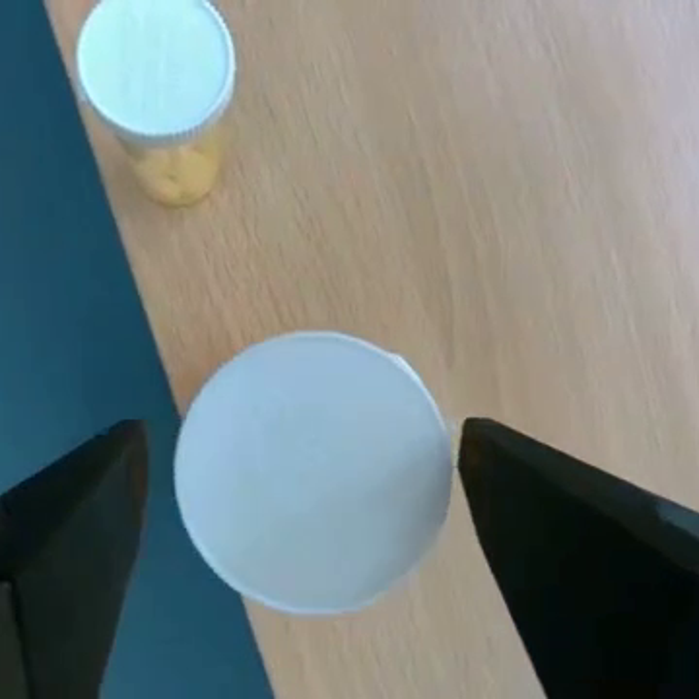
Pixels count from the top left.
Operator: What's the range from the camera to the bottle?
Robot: 11 cm.
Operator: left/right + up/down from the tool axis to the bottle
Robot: 3 cm to the left, 6 cm up.
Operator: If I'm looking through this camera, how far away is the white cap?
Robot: 10 cm.
